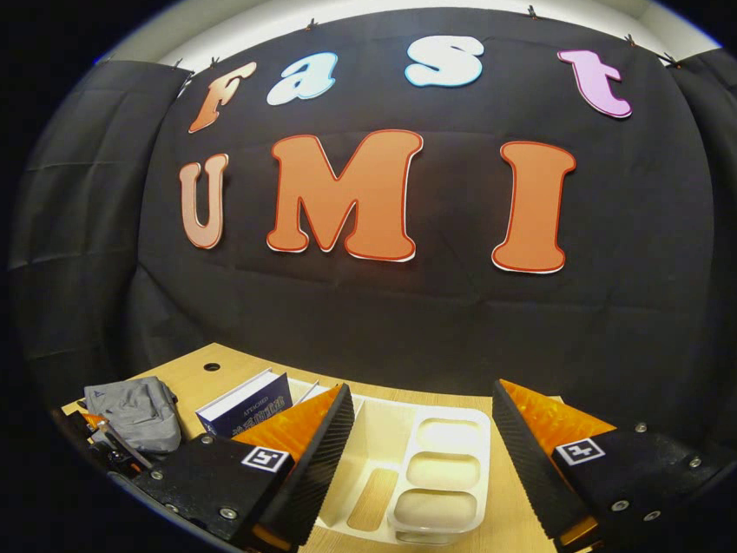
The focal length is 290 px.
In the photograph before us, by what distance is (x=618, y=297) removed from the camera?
17.13 inches

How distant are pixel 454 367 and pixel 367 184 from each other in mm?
508

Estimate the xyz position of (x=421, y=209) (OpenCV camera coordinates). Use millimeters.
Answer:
(102, -150, 528)

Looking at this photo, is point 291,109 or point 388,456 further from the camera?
point 291,109

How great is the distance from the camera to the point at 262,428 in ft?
0.327

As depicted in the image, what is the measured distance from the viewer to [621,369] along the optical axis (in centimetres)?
45.6

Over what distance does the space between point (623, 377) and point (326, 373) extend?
836 millimetres

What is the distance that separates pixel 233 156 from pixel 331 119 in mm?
317

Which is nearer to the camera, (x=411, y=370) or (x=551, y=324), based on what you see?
(x=551, y=324)

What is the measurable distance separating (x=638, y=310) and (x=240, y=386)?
811mm

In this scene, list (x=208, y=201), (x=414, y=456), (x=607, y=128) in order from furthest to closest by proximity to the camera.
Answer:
1. (x=208, y=201)
2. (x=607, y=128)
3. (x=414, y=456)

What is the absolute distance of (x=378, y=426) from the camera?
37.0 cm

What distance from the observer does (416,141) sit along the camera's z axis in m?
0.495

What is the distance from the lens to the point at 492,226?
49.4 centimetres

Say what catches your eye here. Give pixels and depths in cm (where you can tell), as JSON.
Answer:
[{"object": "bookshelf", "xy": [383, 433], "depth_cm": 37.0}, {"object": "blue book", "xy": [246, 404], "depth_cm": 29.1}, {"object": "schoolbag", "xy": [130, 408]}]

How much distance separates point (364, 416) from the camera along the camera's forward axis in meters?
0.373

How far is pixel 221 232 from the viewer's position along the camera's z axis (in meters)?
0.714

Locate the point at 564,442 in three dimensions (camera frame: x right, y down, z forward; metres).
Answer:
(0.070, 0.073, 0.067)
